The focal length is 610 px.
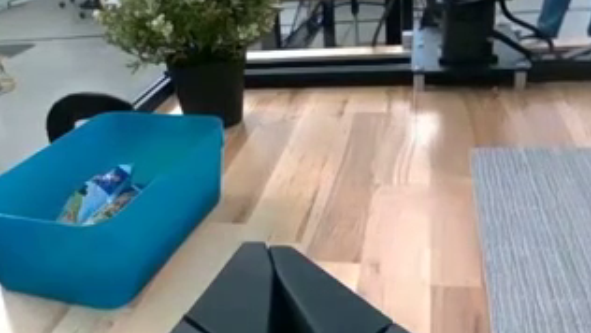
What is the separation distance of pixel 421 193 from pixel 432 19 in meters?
0.324

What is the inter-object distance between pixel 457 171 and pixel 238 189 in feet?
0.616

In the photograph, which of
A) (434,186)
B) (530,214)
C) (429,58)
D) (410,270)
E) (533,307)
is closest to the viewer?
(533,307)

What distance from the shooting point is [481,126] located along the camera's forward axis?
62.2 centimetres

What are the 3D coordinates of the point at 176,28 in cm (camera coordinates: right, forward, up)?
(-11.7, 58.5, 13.5)

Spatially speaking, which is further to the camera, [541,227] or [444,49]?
[444,49]

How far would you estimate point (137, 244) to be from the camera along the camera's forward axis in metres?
0.390

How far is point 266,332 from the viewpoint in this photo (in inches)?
2.89

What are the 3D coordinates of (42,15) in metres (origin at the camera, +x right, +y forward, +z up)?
(-2.400, 5.501, 1.431)

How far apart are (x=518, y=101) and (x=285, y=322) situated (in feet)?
2.098

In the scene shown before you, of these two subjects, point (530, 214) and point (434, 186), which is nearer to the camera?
point (530, 214)

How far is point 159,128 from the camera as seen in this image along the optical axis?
0.519 metres

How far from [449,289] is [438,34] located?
491 millimetres

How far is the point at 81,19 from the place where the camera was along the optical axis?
5.396 meters

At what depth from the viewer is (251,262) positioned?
95 mm

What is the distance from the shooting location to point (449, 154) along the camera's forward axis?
0.568 meters

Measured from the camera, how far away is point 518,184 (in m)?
0.506

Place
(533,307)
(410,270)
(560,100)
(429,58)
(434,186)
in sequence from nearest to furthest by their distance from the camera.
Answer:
(533,307)
(410,270)
(434,186)
(560,100)
(429,58)

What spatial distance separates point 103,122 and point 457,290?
0.326 meters

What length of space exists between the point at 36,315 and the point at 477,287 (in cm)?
28.4

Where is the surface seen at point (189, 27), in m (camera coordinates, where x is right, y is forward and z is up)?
(-0.103, 0.583, 0.136)

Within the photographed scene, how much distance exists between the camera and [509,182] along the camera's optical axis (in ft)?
1.674

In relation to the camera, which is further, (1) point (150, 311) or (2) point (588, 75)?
(2) point (588, 75)
